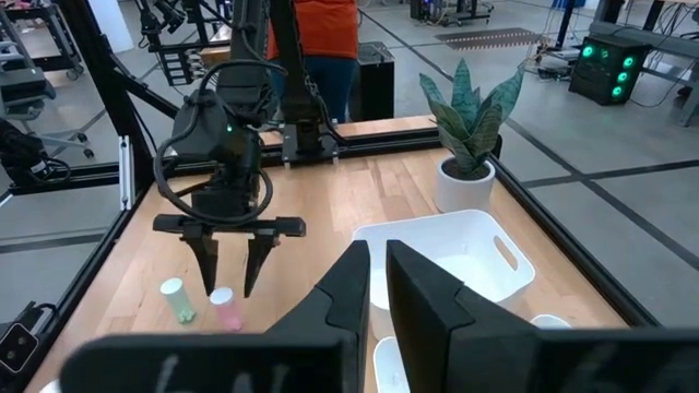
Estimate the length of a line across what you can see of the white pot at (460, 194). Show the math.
True span ~ 8.8 cm
Edge pixels: (437, 183), (491, 190)
Span in pixels = sqrt((491 - 437)**2 + (190 - 183)**2) = 54 px
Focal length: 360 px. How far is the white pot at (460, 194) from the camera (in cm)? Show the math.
Depth = focal length * true span / span in pixels = 360 * 8.8 / 54 = 58.7 cm
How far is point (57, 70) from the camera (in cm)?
376.4
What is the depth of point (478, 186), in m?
0.570
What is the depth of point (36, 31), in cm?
390.8
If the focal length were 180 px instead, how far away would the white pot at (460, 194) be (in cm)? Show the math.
Depth = focal length * true span / span in pixels = 180 * 8.8 / 54 = 29.3 cm
